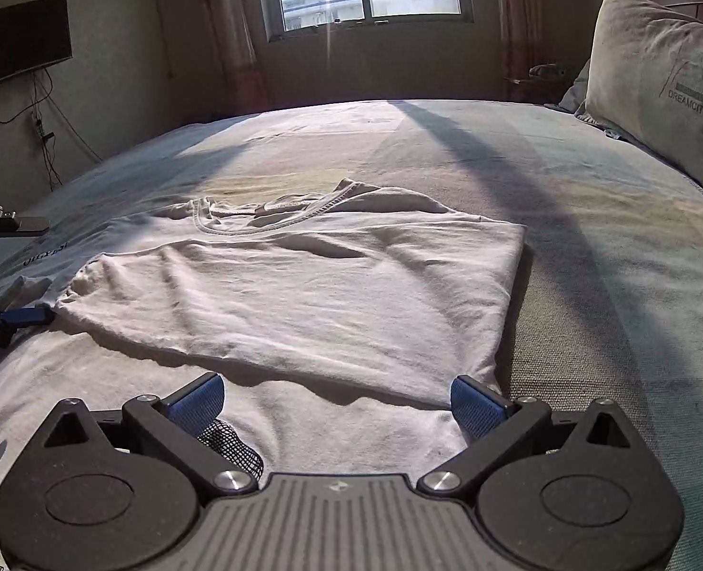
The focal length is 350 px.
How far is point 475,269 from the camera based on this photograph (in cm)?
22.3

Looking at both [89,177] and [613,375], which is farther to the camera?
[89,177]

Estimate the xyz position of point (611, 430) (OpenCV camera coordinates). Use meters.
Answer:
(0.064, 0.034, 0.064)

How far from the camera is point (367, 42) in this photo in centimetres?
195.7

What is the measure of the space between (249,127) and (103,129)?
56.80 inches

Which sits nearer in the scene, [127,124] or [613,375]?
[613,375]

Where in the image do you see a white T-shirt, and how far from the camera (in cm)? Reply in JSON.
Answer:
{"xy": [302, 293], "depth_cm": 22.7}

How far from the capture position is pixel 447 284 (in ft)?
0.70

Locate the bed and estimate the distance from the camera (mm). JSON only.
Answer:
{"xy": [588, 235], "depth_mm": 253}

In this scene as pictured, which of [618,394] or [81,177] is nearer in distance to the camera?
[618,394]

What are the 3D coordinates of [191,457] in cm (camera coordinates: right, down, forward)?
(-3.1, 3.4, 5.9)

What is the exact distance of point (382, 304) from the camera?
20.7cm

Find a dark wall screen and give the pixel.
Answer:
(17, 40)

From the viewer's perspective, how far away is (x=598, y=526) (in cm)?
3.4

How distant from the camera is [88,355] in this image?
198 mm

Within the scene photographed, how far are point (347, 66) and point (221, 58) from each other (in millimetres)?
921

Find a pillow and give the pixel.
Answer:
(659, 87)

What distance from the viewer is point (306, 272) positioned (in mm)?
248

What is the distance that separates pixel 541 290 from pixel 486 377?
9.3 cm

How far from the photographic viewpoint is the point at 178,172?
59.2cm

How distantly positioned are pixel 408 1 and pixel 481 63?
0.68 metres
